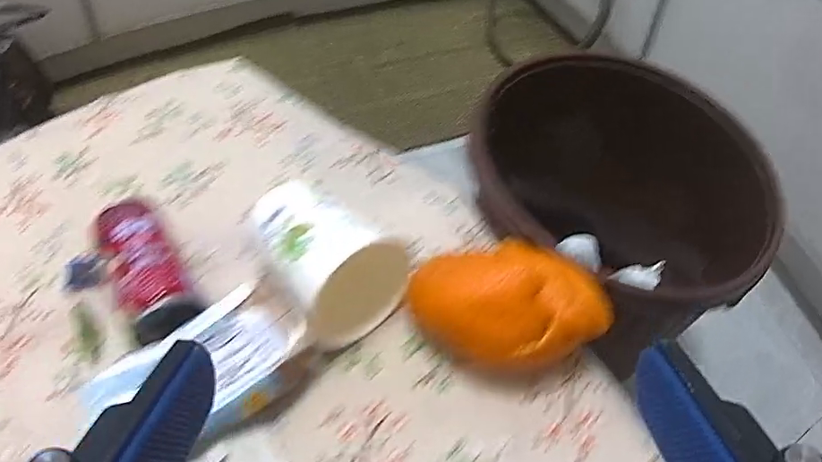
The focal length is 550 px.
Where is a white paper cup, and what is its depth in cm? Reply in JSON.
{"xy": [339, 267], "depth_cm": 26.4}
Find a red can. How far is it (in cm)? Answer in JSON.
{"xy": [156, 295], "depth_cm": 26.4}
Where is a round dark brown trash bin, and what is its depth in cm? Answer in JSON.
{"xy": [603, 146], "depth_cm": 53.1}
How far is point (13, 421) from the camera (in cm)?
24.5
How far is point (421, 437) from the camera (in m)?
0.276
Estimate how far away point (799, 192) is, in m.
0.592
